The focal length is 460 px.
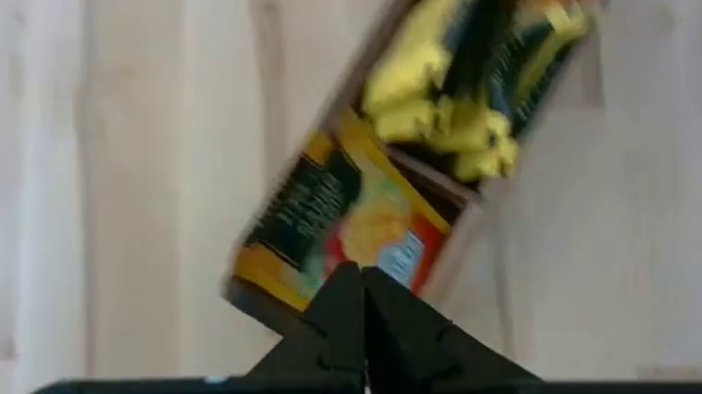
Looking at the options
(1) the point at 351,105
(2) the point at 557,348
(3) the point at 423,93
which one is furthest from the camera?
(2) the point at 557,348

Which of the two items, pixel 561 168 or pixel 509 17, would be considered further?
pixel 561 168

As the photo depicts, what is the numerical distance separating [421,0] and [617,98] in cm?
12.2

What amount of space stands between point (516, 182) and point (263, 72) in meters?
0.143

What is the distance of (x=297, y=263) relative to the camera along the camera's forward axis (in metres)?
0.161

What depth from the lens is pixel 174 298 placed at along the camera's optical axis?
0.753ft

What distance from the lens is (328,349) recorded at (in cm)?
6.5

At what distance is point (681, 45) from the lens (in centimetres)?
24.3

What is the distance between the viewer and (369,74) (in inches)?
7.45

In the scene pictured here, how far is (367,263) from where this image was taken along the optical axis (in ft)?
0.560

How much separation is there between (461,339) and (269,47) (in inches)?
8.27

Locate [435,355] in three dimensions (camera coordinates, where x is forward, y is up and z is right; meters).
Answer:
(0.065, -0.022, 0.012)

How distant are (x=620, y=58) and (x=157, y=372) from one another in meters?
0.287

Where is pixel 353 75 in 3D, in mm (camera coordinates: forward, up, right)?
(193, 51, 1)

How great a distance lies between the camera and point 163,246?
0.762 feet

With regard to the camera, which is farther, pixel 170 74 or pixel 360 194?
pixel 170 74

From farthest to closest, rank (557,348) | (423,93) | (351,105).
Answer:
(557,348) → (351,105) → (423,93)

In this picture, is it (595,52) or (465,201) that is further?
(595,52)

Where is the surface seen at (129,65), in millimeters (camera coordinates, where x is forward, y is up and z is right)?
(242, 72, -121)

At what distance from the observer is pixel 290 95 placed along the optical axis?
0.790ft

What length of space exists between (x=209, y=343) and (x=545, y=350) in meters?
0.167

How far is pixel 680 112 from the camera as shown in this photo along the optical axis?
24.0 cm

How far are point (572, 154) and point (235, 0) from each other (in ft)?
0.639
